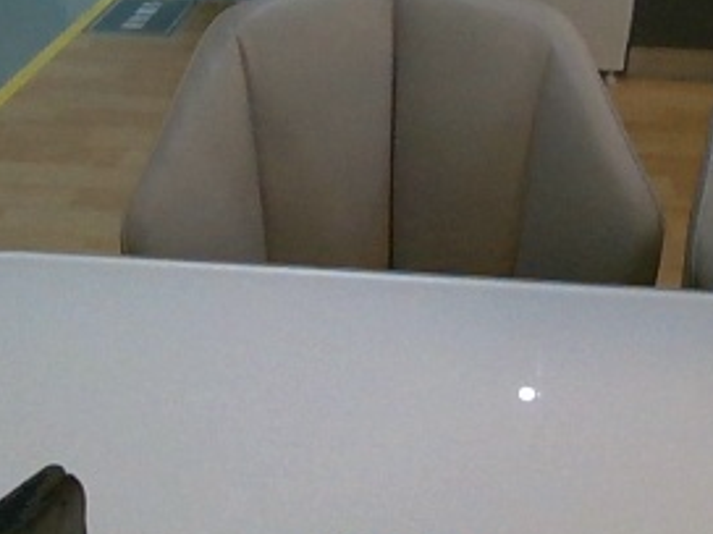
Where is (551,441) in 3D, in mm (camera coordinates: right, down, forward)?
(128, 114, 678)

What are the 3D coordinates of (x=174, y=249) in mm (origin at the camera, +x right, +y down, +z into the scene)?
(-156, -14, 916)

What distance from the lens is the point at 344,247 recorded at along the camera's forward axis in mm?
989

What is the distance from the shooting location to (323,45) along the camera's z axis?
0.948 meters

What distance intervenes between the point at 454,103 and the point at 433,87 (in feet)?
0.078

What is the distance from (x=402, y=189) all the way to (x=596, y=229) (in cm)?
18.3

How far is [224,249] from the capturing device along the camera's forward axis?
947 mm

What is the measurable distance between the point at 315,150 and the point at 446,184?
0.405 ft

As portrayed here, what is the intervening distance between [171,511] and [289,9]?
0.507m

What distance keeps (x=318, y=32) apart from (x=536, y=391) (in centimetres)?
40.3

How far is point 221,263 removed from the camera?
94.3cm

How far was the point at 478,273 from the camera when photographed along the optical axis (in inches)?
38.73

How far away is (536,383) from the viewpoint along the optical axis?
2.412 ft

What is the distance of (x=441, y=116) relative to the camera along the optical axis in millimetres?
947

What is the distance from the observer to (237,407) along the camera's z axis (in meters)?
0.710

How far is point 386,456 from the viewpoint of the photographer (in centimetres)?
66.3

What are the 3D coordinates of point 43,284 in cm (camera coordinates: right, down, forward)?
(-25.0, 1.4, 85.2)
